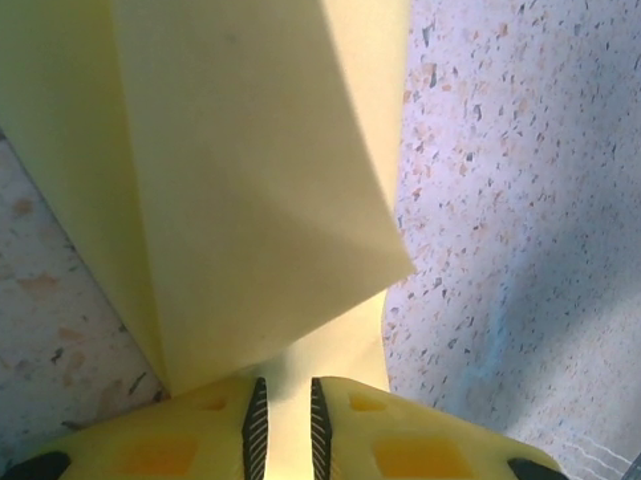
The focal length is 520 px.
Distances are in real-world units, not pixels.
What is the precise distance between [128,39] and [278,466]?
8.4 cm

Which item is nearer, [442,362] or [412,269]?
[412,269]

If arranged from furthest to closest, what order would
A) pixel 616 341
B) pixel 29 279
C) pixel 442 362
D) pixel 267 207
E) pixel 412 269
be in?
1. pixel 616 341
2. pixel 442 362
3. pixel 412 269
4. pixel 267 207
5. pixel 29 279

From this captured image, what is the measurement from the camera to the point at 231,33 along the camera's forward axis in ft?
0.21

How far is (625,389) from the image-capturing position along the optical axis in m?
0.39

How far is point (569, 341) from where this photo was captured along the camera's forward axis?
239 millimetres

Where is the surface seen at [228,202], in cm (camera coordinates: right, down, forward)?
(-1.3, -0.6, 7.4)

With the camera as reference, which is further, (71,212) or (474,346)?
(474,346)

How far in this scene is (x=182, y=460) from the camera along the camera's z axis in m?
0.07

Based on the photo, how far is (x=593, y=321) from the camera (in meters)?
0.26

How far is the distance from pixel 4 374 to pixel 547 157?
15.1 cm

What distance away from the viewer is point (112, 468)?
6.2cm

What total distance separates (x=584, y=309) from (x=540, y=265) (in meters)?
0.07

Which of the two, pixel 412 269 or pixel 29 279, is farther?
pixel 412 269

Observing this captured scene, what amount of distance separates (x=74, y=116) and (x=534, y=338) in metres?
0.19

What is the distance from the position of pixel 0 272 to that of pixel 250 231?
0.113ft

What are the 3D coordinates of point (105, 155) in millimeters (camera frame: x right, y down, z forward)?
(-26, -10, 60)

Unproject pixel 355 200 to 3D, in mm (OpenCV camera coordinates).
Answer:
(6, -7, 94)

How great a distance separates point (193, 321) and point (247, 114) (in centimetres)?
3.1

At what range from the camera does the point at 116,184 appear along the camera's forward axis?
0.204ft

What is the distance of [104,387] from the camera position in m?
0.07

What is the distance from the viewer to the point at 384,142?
97mm

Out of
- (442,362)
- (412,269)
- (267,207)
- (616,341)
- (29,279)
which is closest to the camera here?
(29,279)
